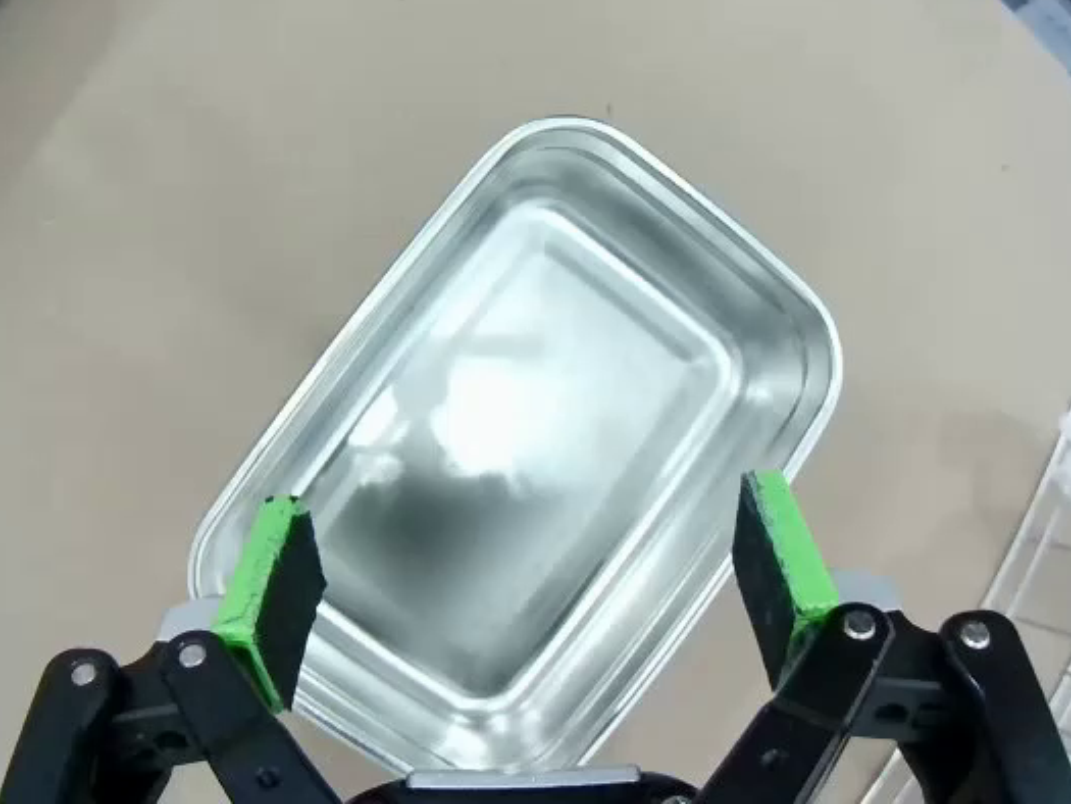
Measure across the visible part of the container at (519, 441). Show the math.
Real size ≈ 12.8 cm
Edges: (341, 330), (704, 605)
Size in pixels = √((704 - 341)² + (605 - 330)²) = 455 px
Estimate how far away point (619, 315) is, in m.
0.258
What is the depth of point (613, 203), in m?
0.251
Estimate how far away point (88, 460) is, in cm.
23.0
